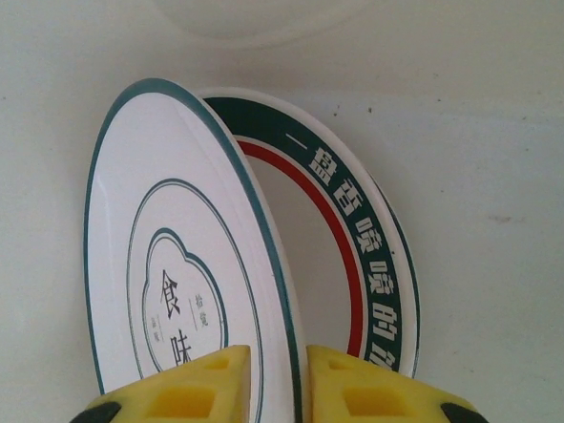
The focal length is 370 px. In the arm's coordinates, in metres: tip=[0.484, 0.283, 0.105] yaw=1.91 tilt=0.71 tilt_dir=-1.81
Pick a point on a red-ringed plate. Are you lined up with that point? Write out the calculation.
Red-ringed plate: pixel (351, 236)
Spot straight below the gripper: (280, 363)
Gap right in the picture ≈ -0.007 m (measured in the arm's xy plane; from this camera angle, the point appears right of the landing spot)
Gap up in the picture ≈ 0.026 m
Picture right, in the arm's axes = (cos(yaw), sin(yaw)) = (cos(1.91), sin(1.91)) = (-0.333, 0.943)
Picture up, in the arm's axes = (-sin(yaw), cos(yaw)) = (-0.943, -0.333)
Move = gap right × picture right + gap up × picture up = -0.007 × (-0.333, 0.943) + 0.026 × (-0.943, -0.333) = (-0.022, -0.015) m
Goal = tip + move = (0.484, 0.283) + (-0.022, -0.015) = (0.462, 0.268) m
Distance to move = √((-0.022)² + (-0.015)²) = 0.027 m
Lined up (within 0.02 m)? 0.027 ≥ 0.02, so no
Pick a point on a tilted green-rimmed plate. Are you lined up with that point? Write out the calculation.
Tilted green-rimmed plate: pixel (180, 255)
Spot straight below the gripper: (280, 363)
Gap right in the picture ≈ -0.053 m
Gap up in the picture ≈ 0.020 m
Picture right, in the arm's axes = (cos(yaw), sin(yaw)) = (cos(1.91), sin(1.91)) = (-0.333, 0.943)
Picture up, in the arm's axes = (-sin(yaw), cos(yaw)) = (-0.943, -0.333)
Move = gap right × picture right + gap up × picture up = -0.053 × (-0.333, 0.943) + 0.020 × (-0.943, -0.333) = (-0.001, -0.057) m
Goal = tip + move = (0.484, 0.283) + (-0.001, -0.057) = (0.483, 0.226) m
Distance to move = √((-0.001)² + (-0.057)²) = 0.057 m
Lined up (within 0.02 m)? 0.057 ≥ 0.02, so no
